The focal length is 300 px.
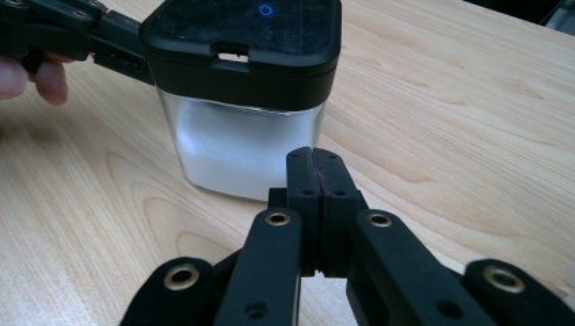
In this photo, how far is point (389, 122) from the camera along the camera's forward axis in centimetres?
21.2

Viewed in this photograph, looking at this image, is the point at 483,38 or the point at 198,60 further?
the point at 483,38

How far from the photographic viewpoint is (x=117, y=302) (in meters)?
0.12

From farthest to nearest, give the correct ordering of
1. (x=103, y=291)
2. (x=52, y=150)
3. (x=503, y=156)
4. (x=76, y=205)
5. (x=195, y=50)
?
1. (x=503, y=156)
2. (x=52, y=150)
3. (x=76, y=205)
4. (x=103, y=291)
5. (x=195, y=50)

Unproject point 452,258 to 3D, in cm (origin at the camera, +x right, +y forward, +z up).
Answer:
(8.3, 14.6, -4.7)

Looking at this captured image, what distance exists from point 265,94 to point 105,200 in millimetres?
111

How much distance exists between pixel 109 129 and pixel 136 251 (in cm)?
9.3

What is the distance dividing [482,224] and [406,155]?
5.8 cm

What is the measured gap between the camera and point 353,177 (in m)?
0.18

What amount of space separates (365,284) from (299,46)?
0.253 feet

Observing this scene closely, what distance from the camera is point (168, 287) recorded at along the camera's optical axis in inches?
2.23

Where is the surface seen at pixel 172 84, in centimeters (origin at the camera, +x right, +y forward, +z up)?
(-4.0, 10.3, 2.8)

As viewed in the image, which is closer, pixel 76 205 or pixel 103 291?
pixel 103 291

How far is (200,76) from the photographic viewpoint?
10.0cm

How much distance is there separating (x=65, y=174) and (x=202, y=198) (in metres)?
0.08

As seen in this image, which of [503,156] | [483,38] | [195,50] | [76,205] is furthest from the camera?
[483,38]

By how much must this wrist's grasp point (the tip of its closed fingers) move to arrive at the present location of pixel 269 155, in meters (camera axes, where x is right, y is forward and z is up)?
(-0.016, 0.008, 0.012)

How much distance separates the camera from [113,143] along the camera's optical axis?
0.18 m

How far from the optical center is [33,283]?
125 mm

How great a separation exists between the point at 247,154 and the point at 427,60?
230 millimetres

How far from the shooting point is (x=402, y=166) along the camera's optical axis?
185 mm

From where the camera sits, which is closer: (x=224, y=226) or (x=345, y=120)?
(x=224, y=226)

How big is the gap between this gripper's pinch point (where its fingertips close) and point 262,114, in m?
0.03

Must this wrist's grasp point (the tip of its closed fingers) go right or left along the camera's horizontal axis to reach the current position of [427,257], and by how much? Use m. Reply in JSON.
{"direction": "right", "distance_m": 0.020}

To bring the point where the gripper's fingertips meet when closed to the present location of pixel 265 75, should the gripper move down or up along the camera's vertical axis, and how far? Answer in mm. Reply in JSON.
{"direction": "up", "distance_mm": 38}

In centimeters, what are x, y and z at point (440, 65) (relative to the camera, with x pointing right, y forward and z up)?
(14.3, 27.1, 9.1)

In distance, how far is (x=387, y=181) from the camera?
176mm
